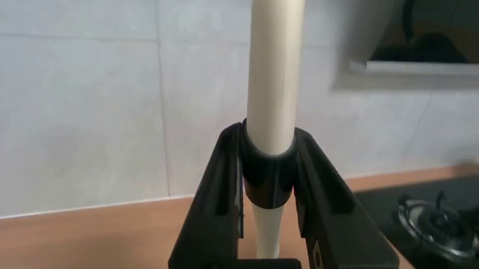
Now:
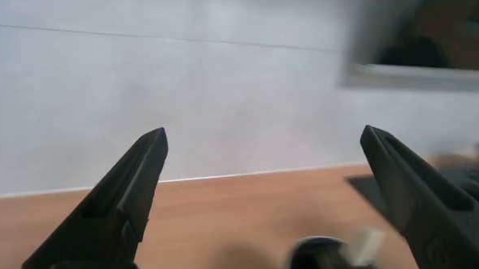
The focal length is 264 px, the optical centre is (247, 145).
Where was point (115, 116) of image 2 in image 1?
[68, 131]
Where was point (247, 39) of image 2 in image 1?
[217, 37]
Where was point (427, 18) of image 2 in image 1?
[434, 5]
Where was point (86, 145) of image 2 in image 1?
[38, 163]
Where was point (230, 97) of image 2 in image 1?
[203, 105]
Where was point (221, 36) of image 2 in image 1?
[185, 35]
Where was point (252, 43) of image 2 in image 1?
[223, 41]
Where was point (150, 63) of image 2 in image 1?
[103, 68]
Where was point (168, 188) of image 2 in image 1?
[137, 210]
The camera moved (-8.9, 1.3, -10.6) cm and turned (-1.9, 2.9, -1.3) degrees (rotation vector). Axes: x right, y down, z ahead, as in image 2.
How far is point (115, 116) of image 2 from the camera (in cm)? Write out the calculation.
Same point in image 1: (68, 131)
Lens distortion: small
With the camera's turn undone = (68, 131) rotated by (1.9, -2.9, 1.3) degrees = (48, 117)
Shift in x = 48 - 115 = -67 px
Pixels from centre = 48 - 247 = -199 px
Depth = (focal length * move right - pixels from centre * move ahead) / shift = (264 * (-8.9) - (-199) * (-10.6)) / (-67) = (-2349.6 - 2109.4) / (-67) = -4459 / (-67) = 66.6 cm
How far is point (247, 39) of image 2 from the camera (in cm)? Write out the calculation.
Same point in image 1: (217, 37)
Lens distortion: small
With the camera's turn undone = (217, 37) rotated by (1.9, -2.9, 1.3) degrees = (205, 25)
Shift in x = 205 - 247 = -42 px
Pixels from centre = 205 - 247 = -42 px
Depth = (focal length * move right - pixels from centre * move ahead) / shift = (264 * (-8.9) - (-42) * (-10.6)) / (-42) = (-2349.6 - 445.2) / (-42) = -2794.8 / (-42) = 66.5 cm
